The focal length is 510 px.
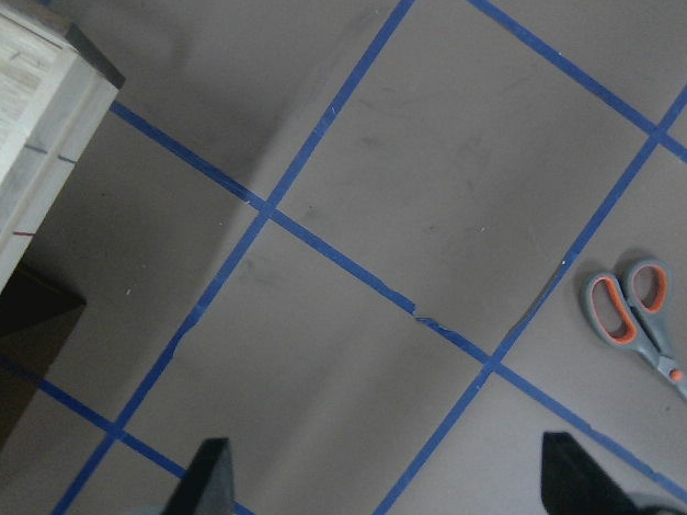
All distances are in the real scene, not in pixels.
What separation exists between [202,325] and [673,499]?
459 mm

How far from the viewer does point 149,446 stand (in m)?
0.45

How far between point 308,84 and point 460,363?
0.27 metres

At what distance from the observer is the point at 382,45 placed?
1.377 feet

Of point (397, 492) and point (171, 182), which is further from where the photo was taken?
point (397, 492)

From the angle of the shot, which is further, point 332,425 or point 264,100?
point 332,425

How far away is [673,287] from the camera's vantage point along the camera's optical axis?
0.44m

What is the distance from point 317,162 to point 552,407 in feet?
0.98

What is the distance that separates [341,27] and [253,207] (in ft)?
0.54

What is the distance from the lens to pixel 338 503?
461 millimetres

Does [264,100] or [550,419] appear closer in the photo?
[264,100]

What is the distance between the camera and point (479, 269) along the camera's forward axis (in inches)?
17.33

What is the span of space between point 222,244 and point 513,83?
0.915 ft

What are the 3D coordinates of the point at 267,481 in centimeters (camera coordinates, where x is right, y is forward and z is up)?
(-6.8, 45.8, -20.3)

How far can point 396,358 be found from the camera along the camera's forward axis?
1.469 feet

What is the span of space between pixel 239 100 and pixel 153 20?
3.68 inches

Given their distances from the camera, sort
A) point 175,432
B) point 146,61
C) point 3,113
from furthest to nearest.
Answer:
point 175,432
point 146,61
point 3,113

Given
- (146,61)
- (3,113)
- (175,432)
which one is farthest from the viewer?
(175,432)

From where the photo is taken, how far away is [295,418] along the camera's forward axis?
452 mm

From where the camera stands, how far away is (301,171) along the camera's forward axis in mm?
430

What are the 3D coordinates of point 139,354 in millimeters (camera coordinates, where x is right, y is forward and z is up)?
(-179, 445, -85)

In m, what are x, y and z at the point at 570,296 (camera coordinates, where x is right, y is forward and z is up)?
(0.198, 0.443, -0.034)

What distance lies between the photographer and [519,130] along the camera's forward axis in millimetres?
428
